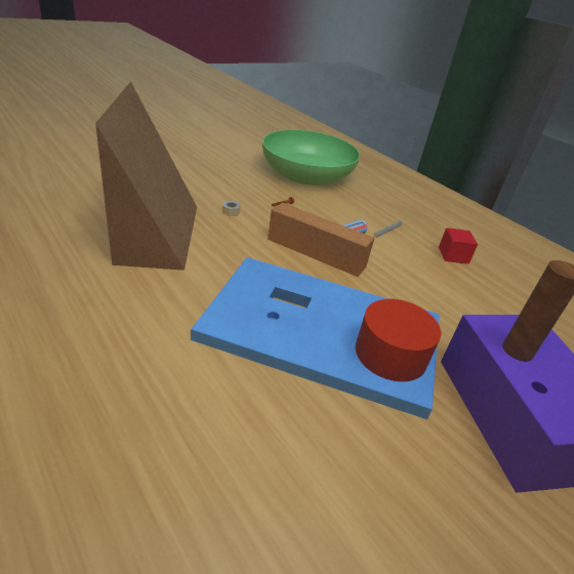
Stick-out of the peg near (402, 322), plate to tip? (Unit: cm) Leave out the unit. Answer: 2.8
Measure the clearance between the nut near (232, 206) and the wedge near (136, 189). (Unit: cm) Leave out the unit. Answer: 2.5
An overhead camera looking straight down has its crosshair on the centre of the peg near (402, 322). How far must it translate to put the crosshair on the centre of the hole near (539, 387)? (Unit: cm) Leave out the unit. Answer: 8.2
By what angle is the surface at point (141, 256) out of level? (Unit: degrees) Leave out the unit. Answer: 90
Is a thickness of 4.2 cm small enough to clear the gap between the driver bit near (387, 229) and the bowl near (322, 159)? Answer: Yes
